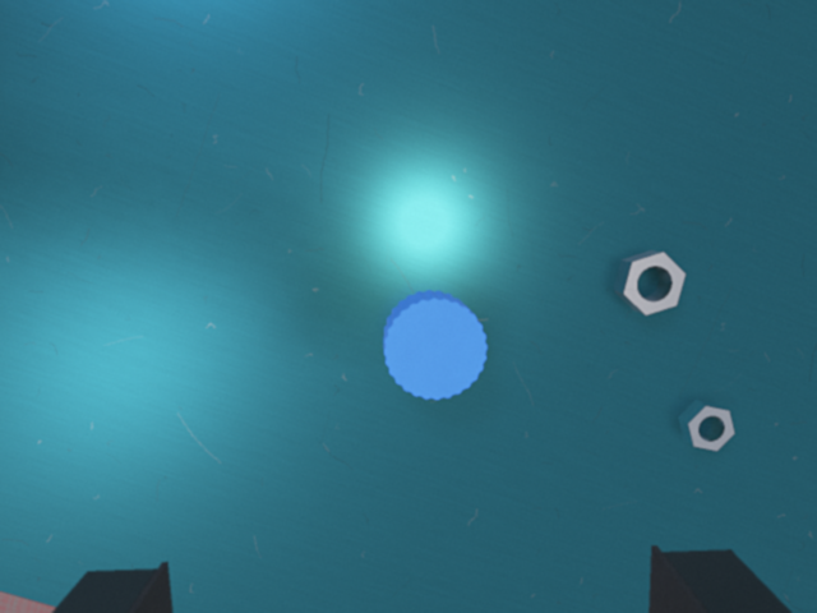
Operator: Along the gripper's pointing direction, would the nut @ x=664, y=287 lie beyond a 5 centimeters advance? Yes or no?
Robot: Yes
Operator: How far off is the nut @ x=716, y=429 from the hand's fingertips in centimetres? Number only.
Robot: 13.8
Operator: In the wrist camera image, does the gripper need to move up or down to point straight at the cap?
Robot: up
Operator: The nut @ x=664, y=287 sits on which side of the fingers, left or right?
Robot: right
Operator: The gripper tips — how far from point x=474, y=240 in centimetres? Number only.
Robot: 11.1
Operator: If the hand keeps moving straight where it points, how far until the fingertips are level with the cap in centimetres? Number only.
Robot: 8.1
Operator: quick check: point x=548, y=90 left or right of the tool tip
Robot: right
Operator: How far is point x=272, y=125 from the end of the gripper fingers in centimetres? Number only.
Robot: 13.0
